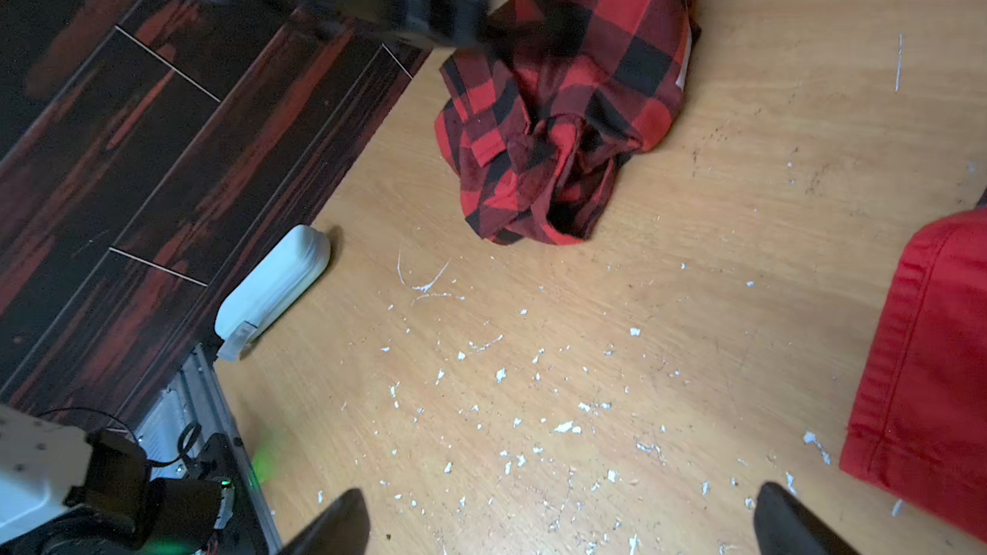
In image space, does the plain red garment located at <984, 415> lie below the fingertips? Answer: No.
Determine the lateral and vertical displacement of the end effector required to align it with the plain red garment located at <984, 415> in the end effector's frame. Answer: Right 20.1 cm, then down 4.9 cm.
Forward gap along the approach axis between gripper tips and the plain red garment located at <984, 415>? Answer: 7.4 cm.
